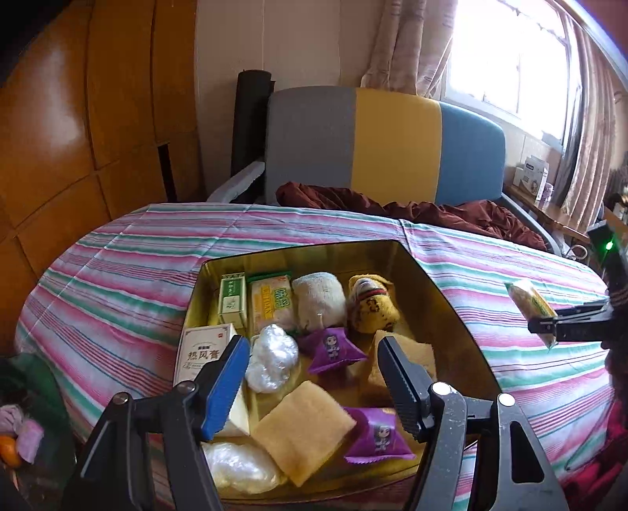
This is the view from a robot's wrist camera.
[request] Estimate depth: the point at 371,302. [centimetres] Leave out the unit.
[reply] 24.5
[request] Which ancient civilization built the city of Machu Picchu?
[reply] The Inca
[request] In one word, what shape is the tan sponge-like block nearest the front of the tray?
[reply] Square
[request] How far away does the point at 273,300 sit from the point where this was shot? [centimetres] Leave out the unit.
[reply] 27.9
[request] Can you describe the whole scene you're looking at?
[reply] A gold tray full of small boxes, purple-wrapped items, sponge-like blocks and bundled fabric sits on a striped cloth. Behind it is a seat with grey, yellow and blue sections, next to a bright curtained window. Black gripper parts show at the bottom and right, and the wall on the left is brown and panelled.
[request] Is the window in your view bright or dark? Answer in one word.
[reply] Bright
